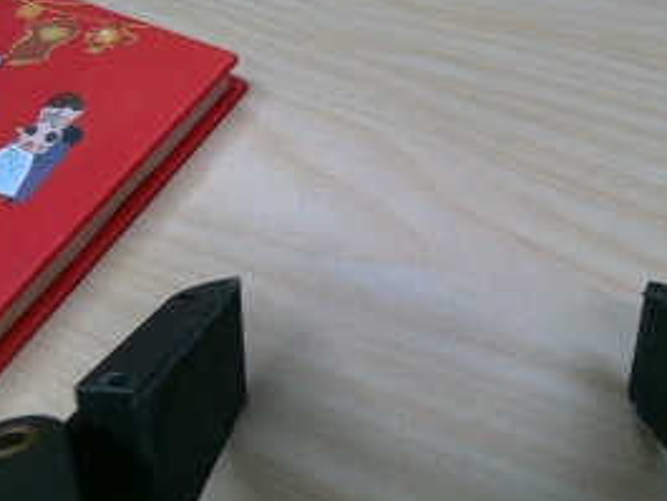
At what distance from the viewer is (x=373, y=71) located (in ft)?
0.490

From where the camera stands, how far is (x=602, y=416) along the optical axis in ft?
0.313

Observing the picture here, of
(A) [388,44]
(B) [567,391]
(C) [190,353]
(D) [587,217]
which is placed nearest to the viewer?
(C) [190,353]

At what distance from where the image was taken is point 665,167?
0.409 feet

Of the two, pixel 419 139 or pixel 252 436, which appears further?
pixel 419 139

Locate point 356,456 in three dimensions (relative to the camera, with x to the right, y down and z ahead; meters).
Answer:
(0.004, 0.037, 0.096)

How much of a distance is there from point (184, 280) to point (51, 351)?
0.029 metres

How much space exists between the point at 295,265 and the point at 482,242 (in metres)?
0.041

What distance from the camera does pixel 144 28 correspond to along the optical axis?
0.478ft

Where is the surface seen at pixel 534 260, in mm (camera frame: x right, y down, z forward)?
(43, 2, 114)

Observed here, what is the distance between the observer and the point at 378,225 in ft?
0.402

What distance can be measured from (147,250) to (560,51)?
0.120 m

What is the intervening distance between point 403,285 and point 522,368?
0.095ft

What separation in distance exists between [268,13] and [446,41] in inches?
2.10

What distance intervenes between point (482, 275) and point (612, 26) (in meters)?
0.094

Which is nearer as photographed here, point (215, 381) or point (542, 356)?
point (215, 381)

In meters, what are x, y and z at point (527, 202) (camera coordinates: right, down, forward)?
(0.045, -0.011, 0.122)

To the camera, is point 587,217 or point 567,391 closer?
point 567,391

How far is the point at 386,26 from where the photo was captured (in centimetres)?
15.9

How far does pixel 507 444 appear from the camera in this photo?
9.5cm

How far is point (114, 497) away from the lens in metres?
0.060

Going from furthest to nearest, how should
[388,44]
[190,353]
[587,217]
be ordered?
[388,44], [587,217], [190,353]

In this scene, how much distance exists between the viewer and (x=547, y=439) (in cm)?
9.4
